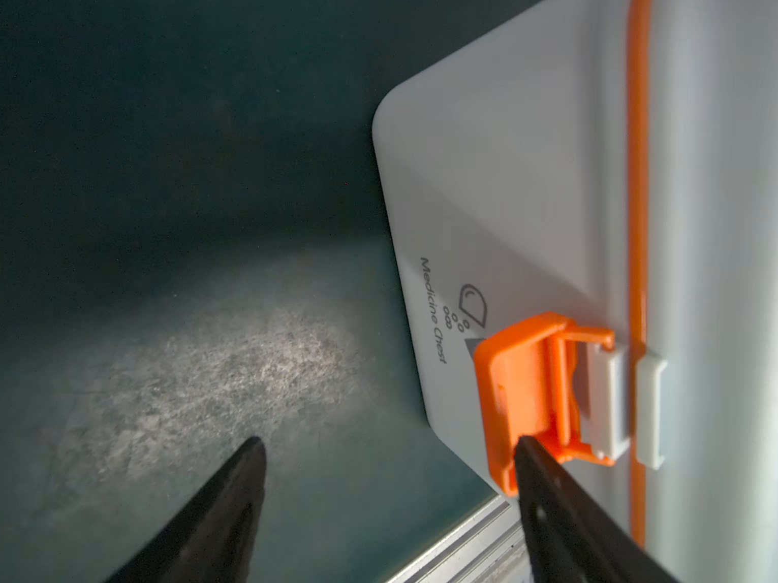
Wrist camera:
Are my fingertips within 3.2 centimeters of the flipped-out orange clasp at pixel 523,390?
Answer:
No.
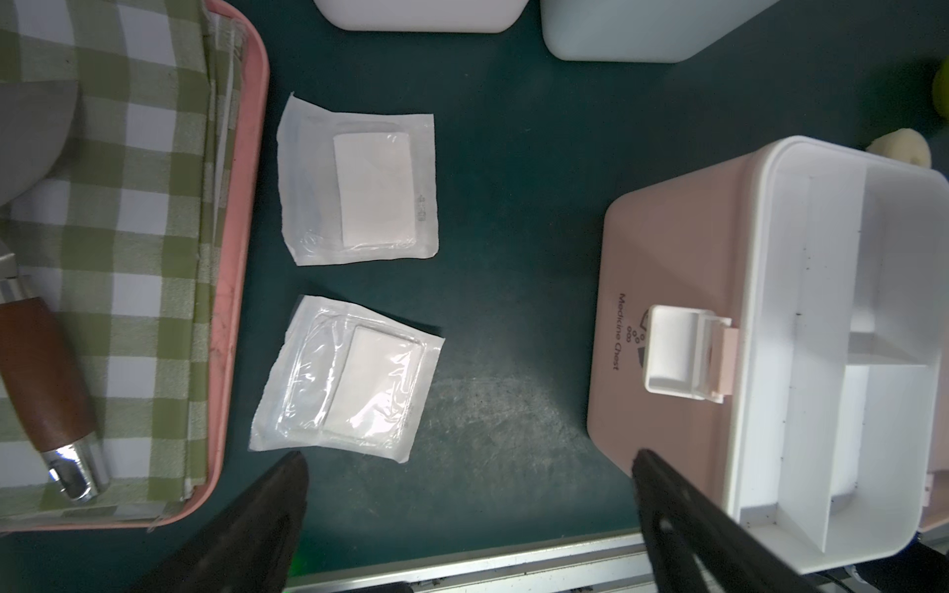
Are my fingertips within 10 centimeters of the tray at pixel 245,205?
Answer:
No.
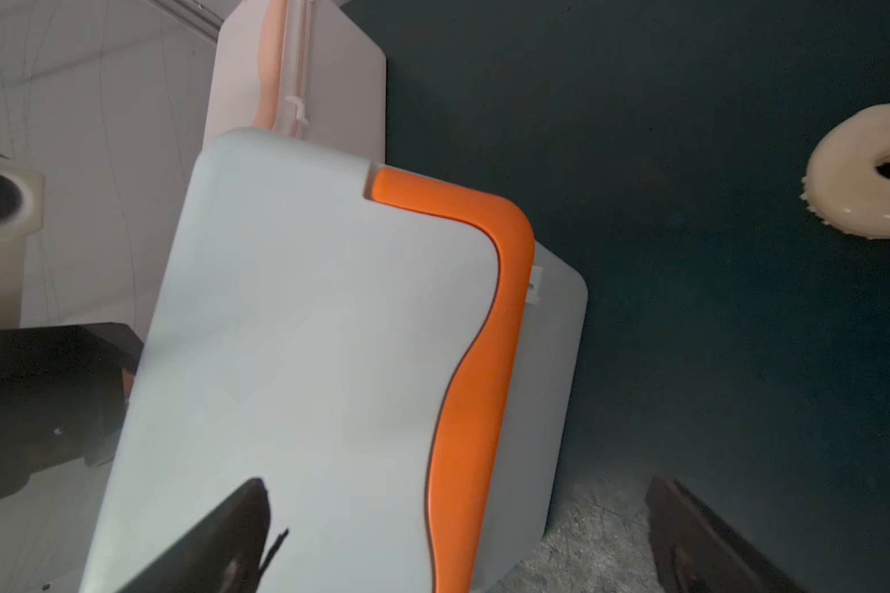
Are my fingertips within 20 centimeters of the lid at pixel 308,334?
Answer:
Yes.
